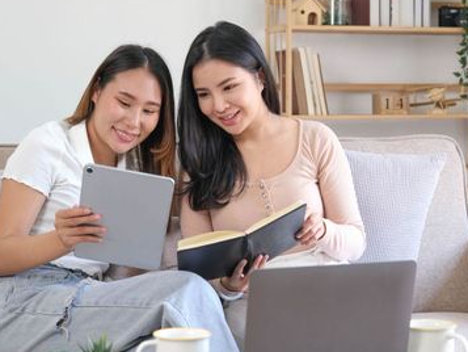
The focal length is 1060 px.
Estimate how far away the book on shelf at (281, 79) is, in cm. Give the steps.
Edges: (293, 49), (296, 114)
True size ≈ 25.0 cm
Size in the image = √((296 − 293)² + (114 − 49)²) = 65 px
Depth = focal length × true size ÷ size in the image = 1060 × 25.0 ÷ 65 = 407.7 cm
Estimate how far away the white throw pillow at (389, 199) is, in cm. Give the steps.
Edges: (395, 153), (395, 261)
True size ≈ 27.4 cm
Size in the image = 261 − 153 = 108 px
Depth = focal length × true size ÷ size in the image = 1060 × 27.4 ÷ 108 = 268.9 cm
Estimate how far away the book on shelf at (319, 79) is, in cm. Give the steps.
Edges: (314, 51), (325, 115)
True size ≈ 24.8 cm
Size in the image = √((325 − 314)² + (115 − 51)²) = 65 px
Depth = focal length × true size ÷ size in the image = 1060 × 24.8 ÷ 65 = 404.4 cm
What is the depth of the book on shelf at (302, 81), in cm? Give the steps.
Edges: (301, 47), (304, 115)
True size ≈ 25.8 cm
Size in the image = √((304 − 301)² + (115 − 47)²) = 68 px
Depth = focal length × true size ÷ size in the image = 1060 × 25.8 ÷ 68 = 402.2 cm
